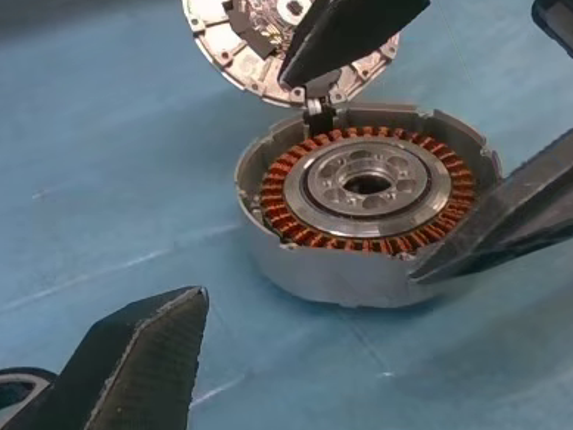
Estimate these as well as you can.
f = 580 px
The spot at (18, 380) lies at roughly 0.16 meters from the camera.
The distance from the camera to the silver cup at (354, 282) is 0.18 meters.
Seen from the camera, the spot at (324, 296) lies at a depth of 0.19 meters.
